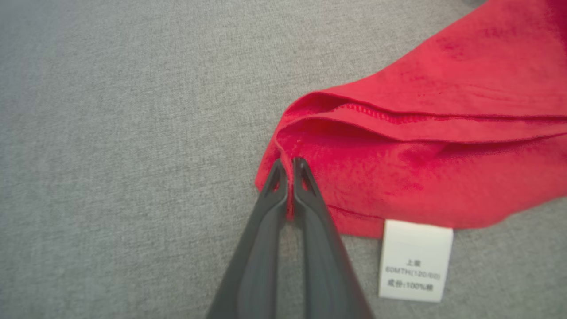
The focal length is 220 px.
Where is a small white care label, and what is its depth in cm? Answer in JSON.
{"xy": [418, 243], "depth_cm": 8.6}
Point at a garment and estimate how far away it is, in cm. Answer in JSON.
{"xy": [430, 142], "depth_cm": 9.6}
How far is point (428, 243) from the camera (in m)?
0.086
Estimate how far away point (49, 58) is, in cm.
15.6
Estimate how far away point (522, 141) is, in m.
0.097
